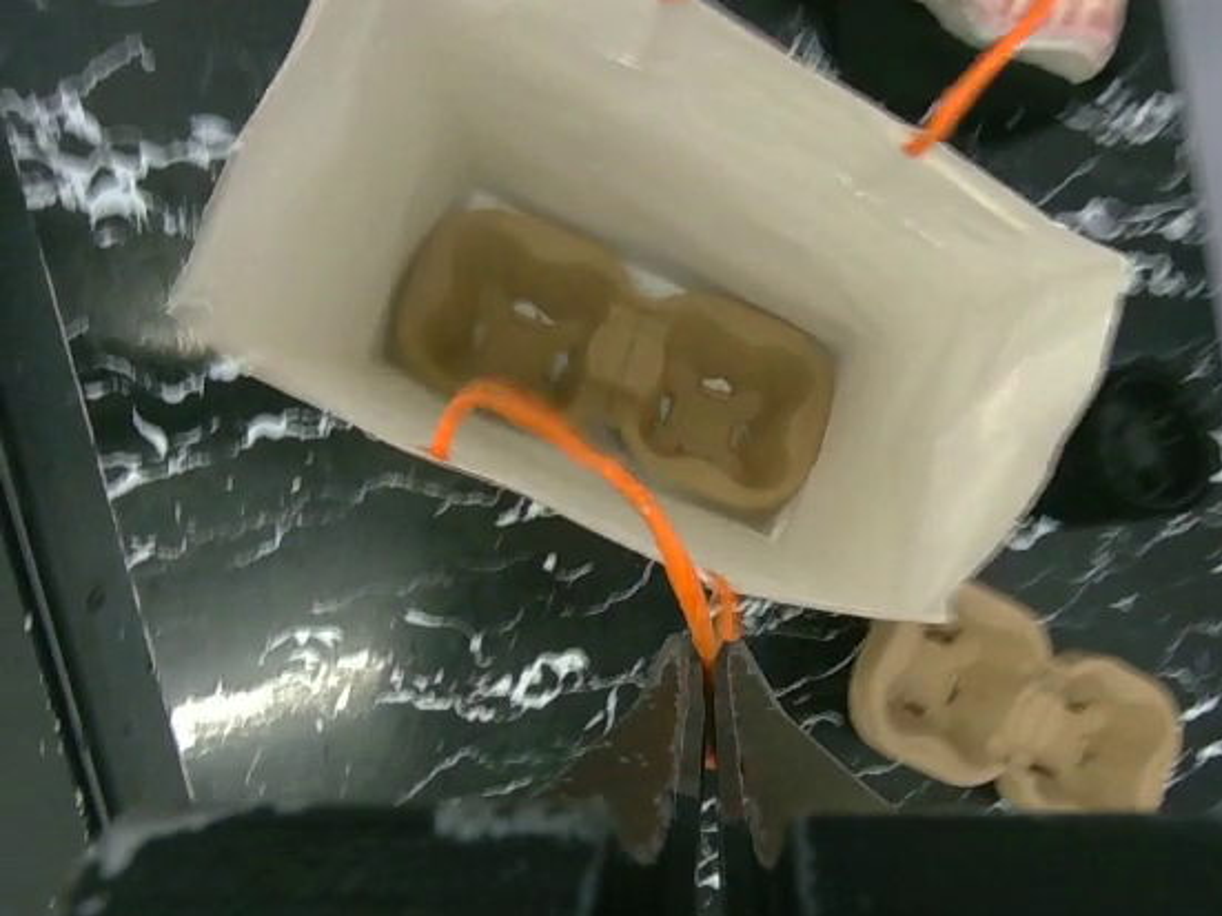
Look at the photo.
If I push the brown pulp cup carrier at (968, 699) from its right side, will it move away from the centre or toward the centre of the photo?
toward the centre

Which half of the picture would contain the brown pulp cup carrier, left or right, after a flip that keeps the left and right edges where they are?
right

